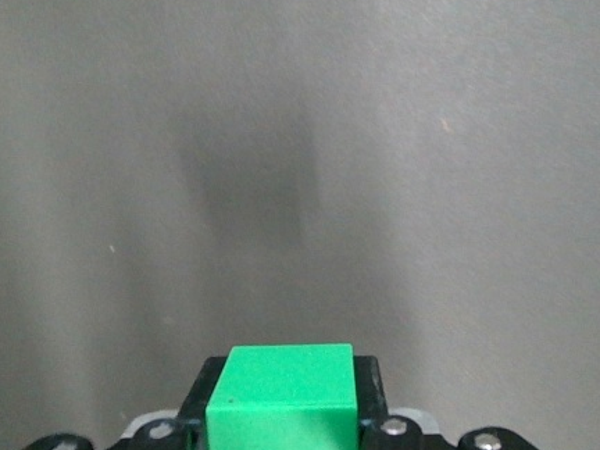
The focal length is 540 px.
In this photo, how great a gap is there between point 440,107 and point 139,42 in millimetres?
120

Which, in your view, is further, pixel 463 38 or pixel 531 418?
pixel 531 418

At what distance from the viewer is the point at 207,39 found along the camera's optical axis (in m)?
0.207

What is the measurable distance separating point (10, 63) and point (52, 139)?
0.034m

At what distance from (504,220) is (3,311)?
21.6 cm

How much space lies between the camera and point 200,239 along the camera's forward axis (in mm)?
224

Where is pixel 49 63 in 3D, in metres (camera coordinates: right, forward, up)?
(-0.099, 0.216, 0.065)

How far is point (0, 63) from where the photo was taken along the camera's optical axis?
21.8cm

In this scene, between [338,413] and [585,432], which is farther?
[585,432]

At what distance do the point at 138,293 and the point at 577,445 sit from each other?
0.647ft

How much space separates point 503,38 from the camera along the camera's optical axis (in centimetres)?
19.5

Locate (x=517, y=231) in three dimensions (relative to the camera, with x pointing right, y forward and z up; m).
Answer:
(0.086, 0.209, -0.002)

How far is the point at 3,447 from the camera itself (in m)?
0.255

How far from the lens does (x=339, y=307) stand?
224 mm

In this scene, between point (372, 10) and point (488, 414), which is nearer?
point (372, 10)

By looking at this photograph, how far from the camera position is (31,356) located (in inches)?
9.60

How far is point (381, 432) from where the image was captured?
0.116 meters

